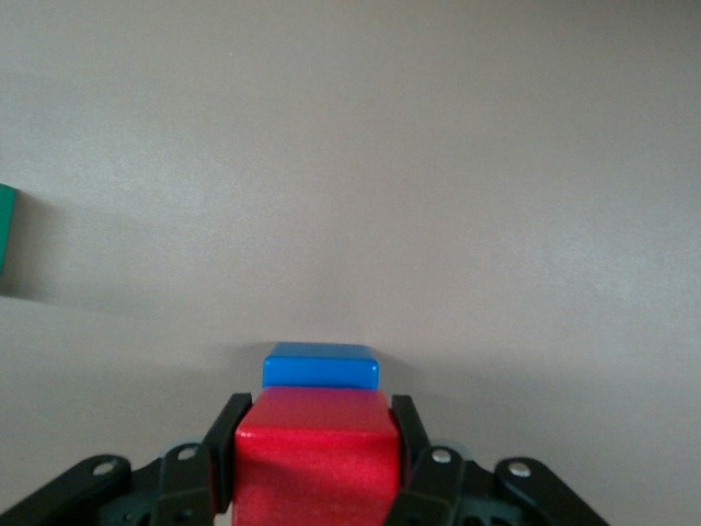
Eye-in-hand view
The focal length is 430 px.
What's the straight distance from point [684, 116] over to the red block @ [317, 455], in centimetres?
27.9 centimetres

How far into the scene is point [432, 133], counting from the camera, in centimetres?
23.8 centimetres

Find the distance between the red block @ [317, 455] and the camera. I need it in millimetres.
129 millimetres

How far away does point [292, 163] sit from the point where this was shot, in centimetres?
23.3 centimetres

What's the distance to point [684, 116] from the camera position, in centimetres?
24.8 centimetres

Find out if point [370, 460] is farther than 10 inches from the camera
no

